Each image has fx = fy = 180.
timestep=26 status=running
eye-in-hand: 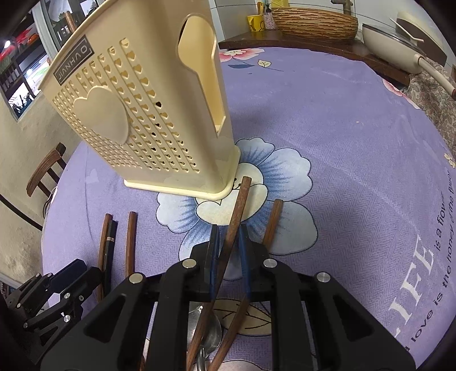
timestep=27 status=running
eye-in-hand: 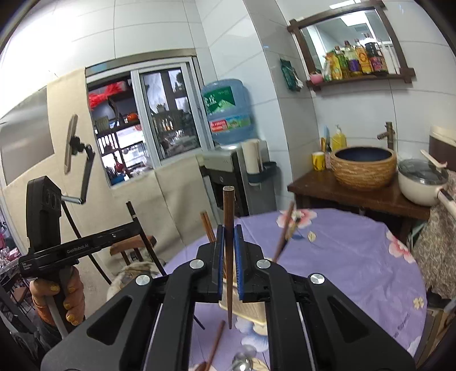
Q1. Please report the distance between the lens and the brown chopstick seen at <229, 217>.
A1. 12 centimeters

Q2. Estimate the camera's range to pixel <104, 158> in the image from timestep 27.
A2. 96 centimeters

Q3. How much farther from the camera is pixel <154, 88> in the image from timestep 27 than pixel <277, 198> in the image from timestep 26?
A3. 87 centimeters

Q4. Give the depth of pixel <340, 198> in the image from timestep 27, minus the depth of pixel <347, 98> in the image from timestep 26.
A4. 49 centimeters

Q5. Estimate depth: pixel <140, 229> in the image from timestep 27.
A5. 20 centimeters

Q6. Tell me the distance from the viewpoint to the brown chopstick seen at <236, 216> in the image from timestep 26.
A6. 13 centimeters

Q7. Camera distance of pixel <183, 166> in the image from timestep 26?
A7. 12 centimeters

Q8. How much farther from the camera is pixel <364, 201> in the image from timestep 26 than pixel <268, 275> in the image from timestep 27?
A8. 4 centimeters

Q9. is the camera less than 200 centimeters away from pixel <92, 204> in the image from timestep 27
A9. yep

